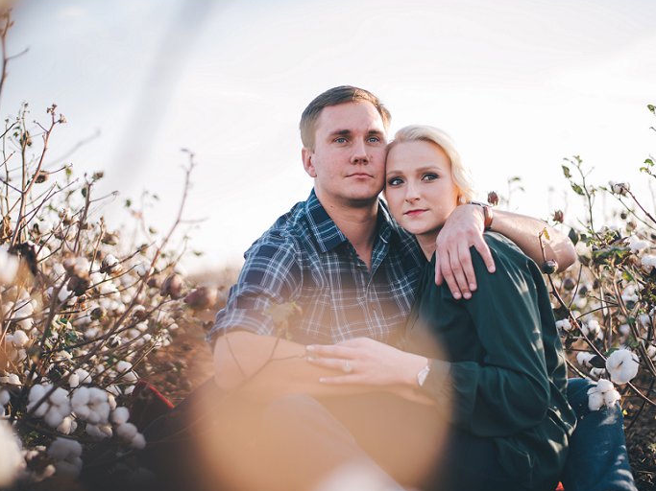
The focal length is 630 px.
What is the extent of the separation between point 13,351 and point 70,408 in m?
0.58

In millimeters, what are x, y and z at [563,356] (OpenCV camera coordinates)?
(770, 363, 2022)

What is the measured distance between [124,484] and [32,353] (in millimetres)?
481

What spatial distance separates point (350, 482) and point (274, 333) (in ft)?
1.64

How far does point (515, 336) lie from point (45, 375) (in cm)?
171

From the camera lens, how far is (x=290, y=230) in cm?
240

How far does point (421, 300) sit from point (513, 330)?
1.30ft

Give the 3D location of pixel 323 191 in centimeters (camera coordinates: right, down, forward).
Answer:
(-2, -22, 256)

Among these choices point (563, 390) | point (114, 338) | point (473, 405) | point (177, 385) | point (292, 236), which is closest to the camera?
point (473, 405)

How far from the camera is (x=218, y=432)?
2.07 m

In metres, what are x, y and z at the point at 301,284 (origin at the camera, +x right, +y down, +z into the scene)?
(-0.10, 0.14, 2.29)

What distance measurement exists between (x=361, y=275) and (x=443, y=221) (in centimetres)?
40

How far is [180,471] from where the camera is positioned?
201 cm

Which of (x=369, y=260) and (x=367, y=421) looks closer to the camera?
(x=367, y=421)

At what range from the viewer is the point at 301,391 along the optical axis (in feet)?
5.91

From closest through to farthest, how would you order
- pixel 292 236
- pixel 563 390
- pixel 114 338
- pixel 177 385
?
pixel 563 390 < pixel 292 236 < pixel 114 338 < pixel 177 385

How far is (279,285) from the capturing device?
6.94 feet

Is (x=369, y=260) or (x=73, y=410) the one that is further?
(x=369, y=260)

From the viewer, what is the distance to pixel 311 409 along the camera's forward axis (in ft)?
5.77

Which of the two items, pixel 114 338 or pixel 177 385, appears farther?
pixel 177 385

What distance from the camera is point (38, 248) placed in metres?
2.25

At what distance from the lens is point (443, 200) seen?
2.23 metres

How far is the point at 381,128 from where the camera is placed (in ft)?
8.47
